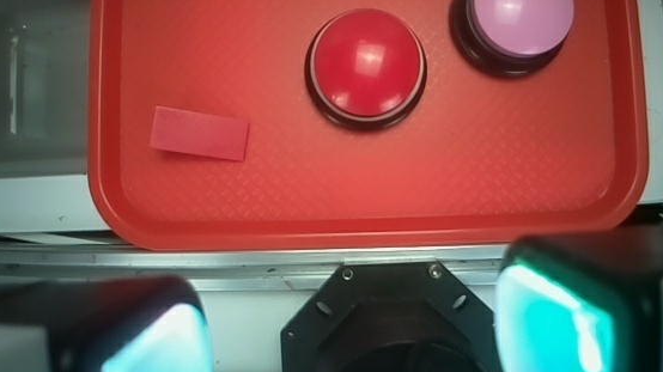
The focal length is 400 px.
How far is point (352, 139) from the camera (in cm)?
29.0
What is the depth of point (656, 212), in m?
0.30
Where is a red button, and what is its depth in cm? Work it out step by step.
Location: (365, 71)
Edge pixels: (308, 68), (425, 68)
Apparent size = 425 − 308 = 117 px
Actual size ≈ 8.0 cm
Distance = focal length × actual size ÷ apparent size = 400 × 8.0 ÷ 117 = 27.4 cm
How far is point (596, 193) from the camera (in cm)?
29.4
